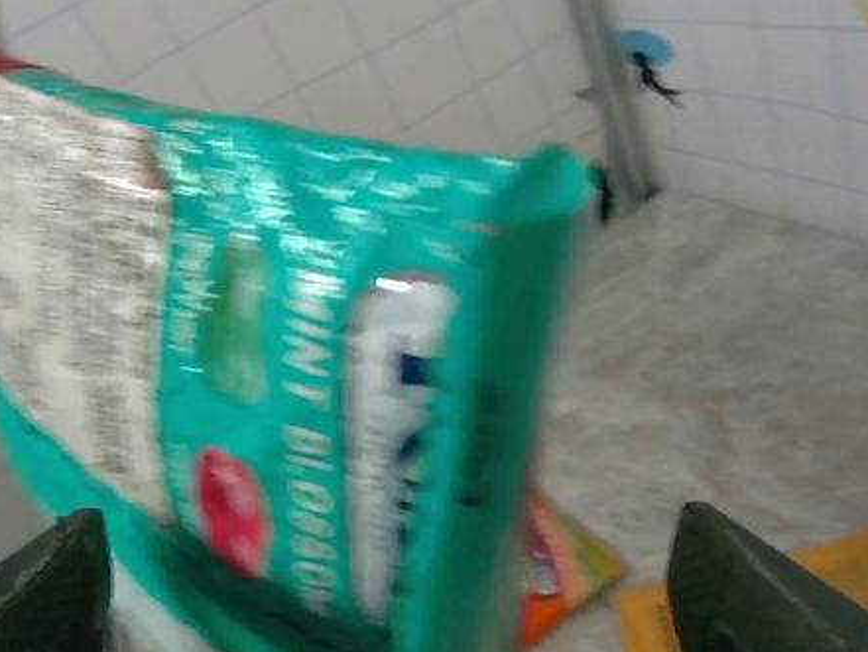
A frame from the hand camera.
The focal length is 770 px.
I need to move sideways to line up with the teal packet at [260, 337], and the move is 1.3 centimeters left.
